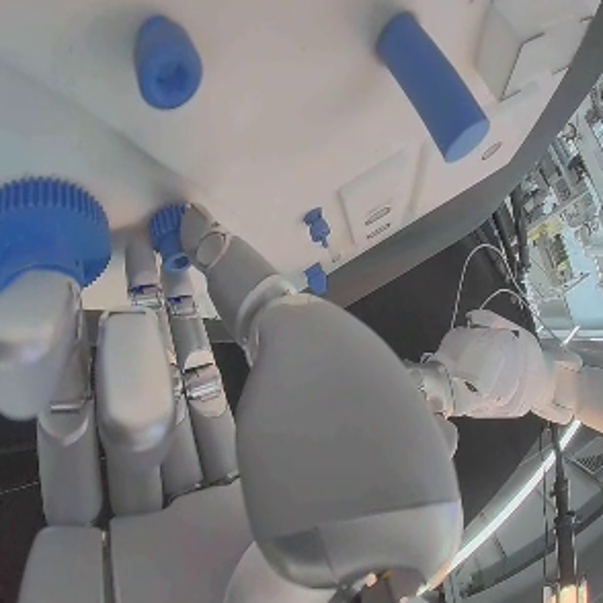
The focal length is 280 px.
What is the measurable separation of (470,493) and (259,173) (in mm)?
1553

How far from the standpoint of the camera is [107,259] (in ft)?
0.323

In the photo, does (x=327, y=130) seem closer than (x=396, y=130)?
Yes

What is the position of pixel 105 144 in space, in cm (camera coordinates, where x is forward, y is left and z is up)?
(7.0, 6.2, 4.2)

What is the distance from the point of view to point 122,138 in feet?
0.234

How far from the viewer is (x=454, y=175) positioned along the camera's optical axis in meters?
0.237

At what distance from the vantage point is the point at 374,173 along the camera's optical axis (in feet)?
0.568

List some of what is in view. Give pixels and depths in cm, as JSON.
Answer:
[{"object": "blue cylinder", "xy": [431, 83], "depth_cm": 6.7}, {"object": "blue gear", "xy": [37, 230], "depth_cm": 6.4}]

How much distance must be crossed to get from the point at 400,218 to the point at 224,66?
0.240 meters

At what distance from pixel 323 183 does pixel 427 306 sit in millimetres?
751

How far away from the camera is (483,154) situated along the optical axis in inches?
8.59

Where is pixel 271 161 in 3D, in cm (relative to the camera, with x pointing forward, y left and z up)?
(11.5, 1.2, 4.9)

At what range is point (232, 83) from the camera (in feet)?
0.222

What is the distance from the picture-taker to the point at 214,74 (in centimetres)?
6.3

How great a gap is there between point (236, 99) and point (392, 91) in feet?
0.214

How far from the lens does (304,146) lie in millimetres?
115

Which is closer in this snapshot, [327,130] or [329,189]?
[327,130]
